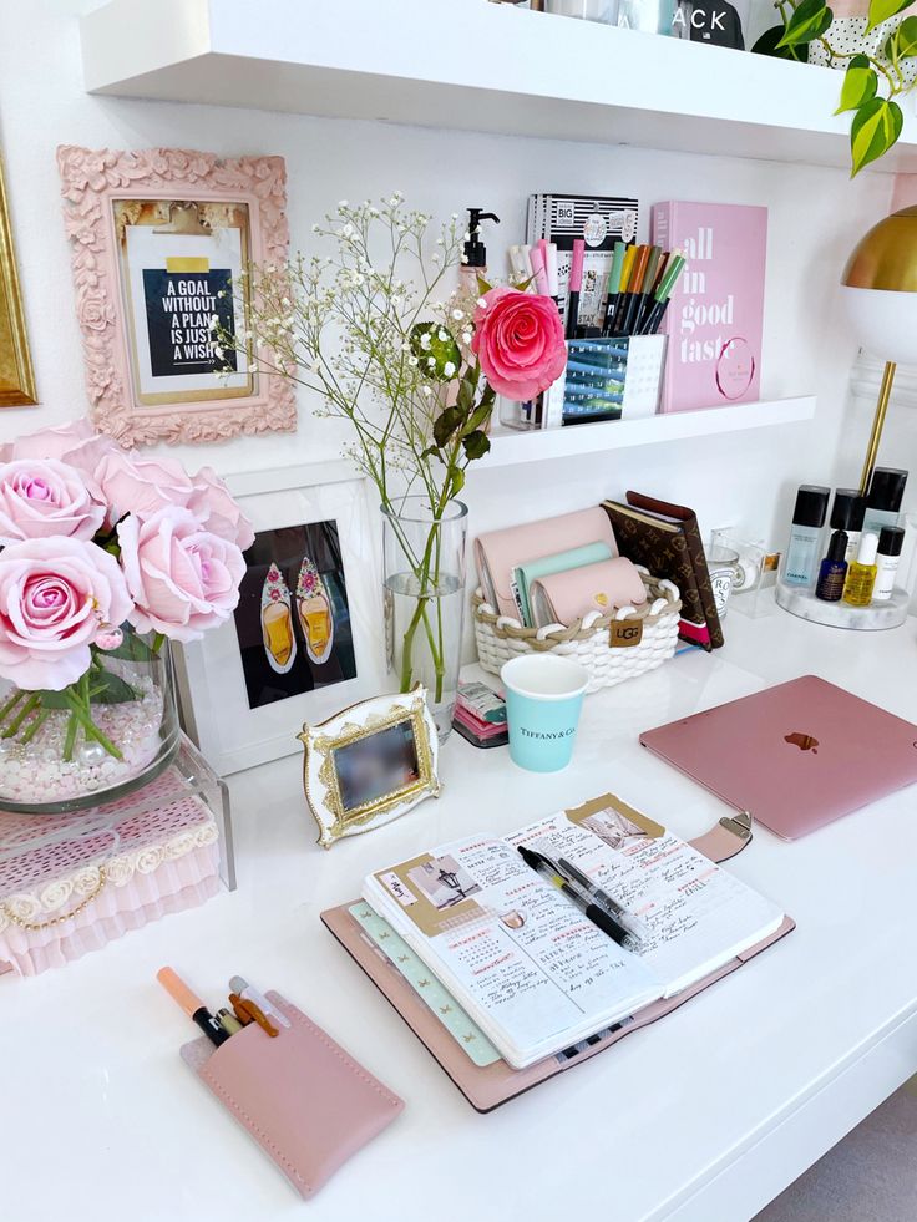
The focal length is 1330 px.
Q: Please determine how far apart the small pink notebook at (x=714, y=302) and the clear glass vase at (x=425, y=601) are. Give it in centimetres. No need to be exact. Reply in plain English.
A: The distance separating the small pink notebook at (x=714, y=302) and the clear glass vase at (x=425, y=601) is roughly 48 cm.
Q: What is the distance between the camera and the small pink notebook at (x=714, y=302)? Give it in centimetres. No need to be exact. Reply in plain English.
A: Relative to the camera, the small pink notebook at (x=714, y=302) sits at a depth of 137 cm.
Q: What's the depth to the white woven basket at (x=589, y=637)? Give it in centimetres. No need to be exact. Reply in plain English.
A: The white woven basket at (x=589, y=637) lies at roughly 126 cm from the camera.
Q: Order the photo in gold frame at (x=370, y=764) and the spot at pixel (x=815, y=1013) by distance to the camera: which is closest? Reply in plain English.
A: Looking at the photo in gold frame at (x=370, y=764) and the spot at pixel (x=815, y=1013), the camera sits closer to the spot at pixel (x=815, y=1013).
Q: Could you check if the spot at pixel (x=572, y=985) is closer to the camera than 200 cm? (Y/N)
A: Y
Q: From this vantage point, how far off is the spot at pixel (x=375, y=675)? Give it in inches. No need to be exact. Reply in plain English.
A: In this image, the depth of the spot at pixel (x=375, y=675) is roughly 48 in.
